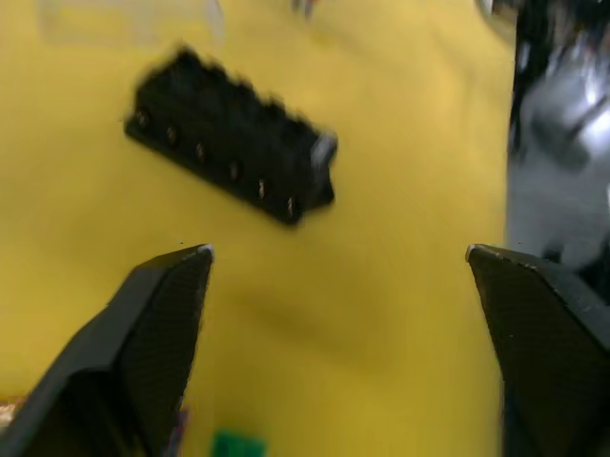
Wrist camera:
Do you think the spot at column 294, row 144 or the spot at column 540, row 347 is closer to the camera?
The spot at column 540, row 347
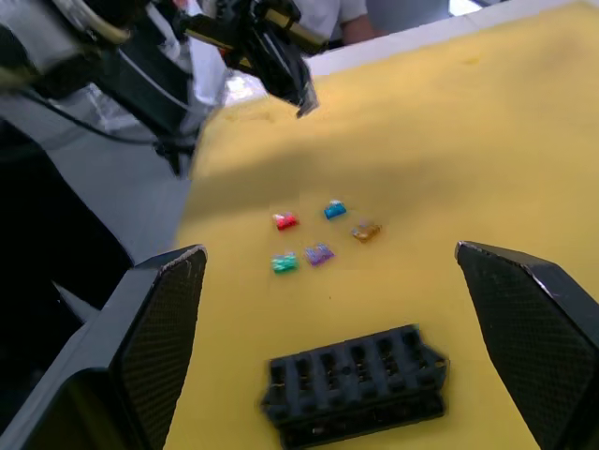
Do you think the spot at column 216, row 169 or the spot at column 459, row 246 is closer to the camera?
The spot at column 459, row 246
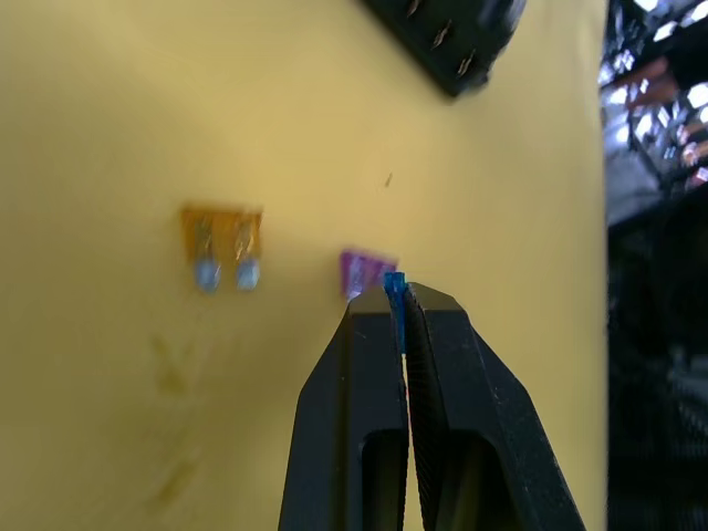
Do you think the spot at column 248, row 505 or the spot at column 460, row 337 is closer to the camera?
The spot at column 460, row 337
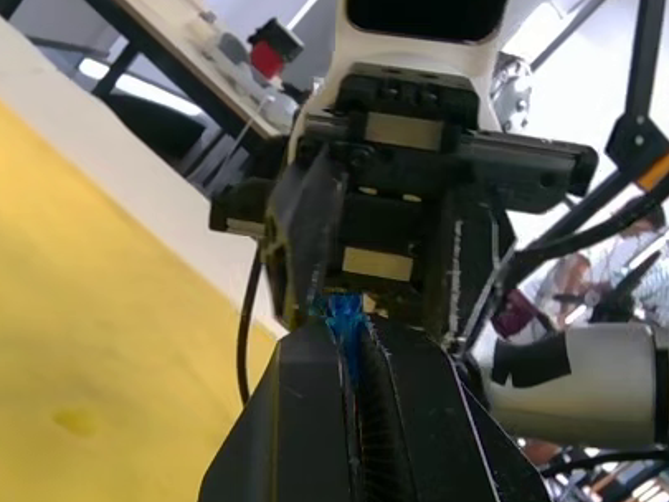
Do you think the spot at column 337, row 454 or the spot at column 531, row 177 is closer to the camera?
The spot at column 337, row 454
